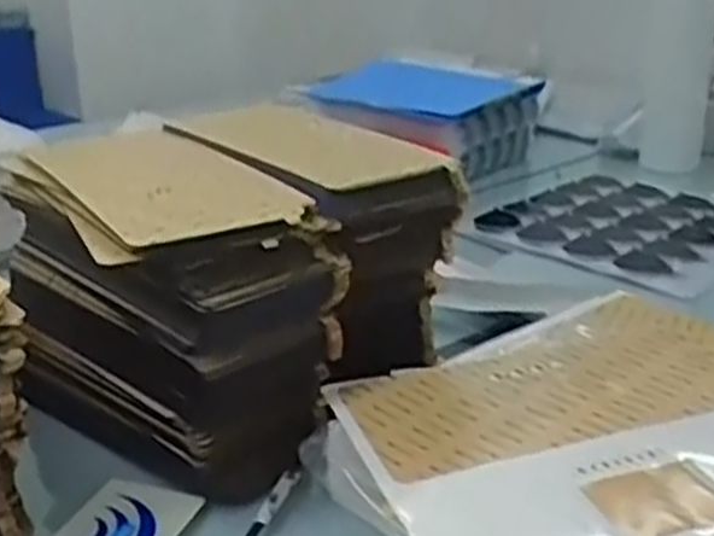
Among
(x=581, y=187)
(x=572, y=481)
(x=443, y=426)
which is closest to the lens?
(x=572, y=481)

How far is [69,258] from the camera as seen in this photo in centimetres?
74.7

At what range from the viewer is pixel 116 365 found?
721mm

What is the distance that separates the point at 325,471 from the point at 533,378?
0.175 meters

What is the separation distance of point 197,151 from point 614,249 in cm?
55.5

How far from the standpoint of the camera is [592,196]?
4.384 ft

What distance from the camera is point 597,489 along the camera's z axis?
0.590 m

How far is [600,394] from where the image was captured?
691 mm

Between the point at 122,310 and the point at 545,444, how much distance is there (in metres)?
0.320

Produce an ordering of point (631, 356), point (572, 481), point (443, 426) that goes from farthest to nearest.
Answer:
point (631, 356) → point (443, 426) → point (572, 481)

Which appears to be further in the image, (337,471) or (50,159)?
(50,159)

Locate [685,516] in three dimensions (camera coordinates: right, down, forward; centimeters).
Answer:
(19.7, 14.9, 56.2)

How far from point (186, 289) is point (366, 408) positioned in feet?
0.527

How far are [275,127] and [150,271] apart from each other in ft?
0.847

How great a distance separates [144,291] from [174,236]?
0.248 ft

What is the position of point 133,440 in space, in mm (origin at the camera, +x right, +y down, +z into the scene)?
(-176, 135, 735)

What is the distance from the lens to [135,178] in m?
0.730

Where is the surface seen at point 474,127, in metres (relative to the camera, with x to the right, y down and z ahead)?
(0.178, -0.213, 1.421)

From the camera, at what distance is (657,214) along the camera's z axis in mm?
1220

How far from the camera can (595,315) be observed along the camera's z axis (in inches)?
31.82

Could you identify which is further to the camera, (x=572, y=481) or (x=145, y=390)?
(x=145, y=390)

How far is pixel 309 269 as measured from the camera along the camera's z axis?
67.3cm
